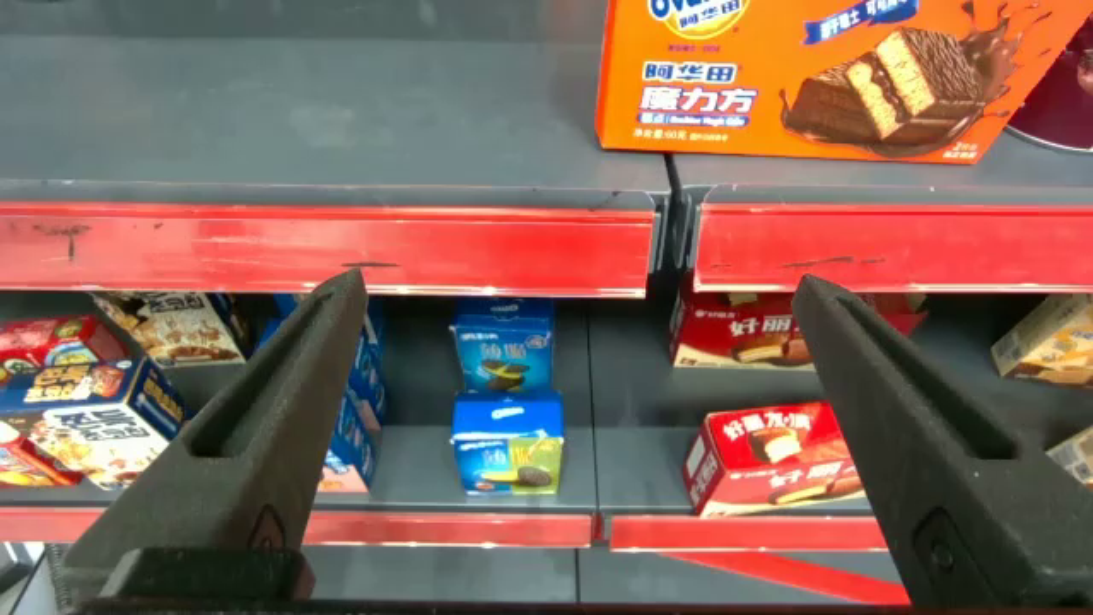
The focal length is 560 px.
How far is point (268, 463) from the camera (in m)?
0.076
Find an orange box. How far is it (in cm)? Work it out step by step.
Position in the image: (803, 77)
Edge pixels: (600, 82), (1037, 82)
Span in pixels = 1037 − 600 = 437 px
Real span ≈ 17.4 cm
Depth = focal length × real span / span in pixels = 560 × 17.4 / 437 = 22.3 cm
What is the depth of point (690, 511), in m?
0.560
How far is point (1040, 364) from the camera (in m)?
0.624
